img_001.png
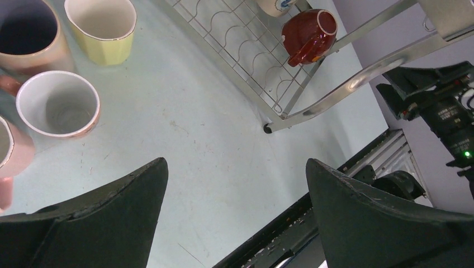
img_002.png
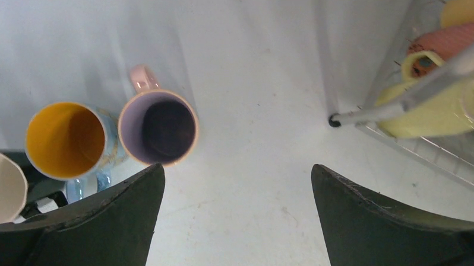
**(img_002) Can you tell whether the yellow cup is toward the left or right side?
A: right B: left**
A

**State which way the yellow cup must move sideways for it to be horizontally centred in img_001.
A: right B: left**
A

